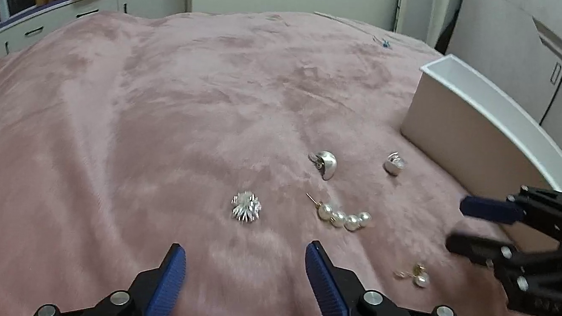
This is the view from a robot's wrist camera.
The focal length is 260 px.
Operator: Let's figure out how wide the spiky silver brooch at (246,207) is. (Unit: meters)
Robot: 0.019 meters
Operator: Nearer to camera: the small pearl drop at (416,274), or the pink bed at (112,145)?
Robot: the small pearl drop
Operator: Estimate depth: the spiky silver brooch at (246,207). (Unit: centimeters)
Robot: 16.7 centimeters
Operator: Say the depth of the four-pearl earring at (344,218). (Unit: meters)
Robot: 0.177 meters
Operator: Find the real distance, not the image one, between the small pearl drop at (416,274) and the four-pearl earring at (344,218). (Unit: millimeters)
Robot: 76 millimeters
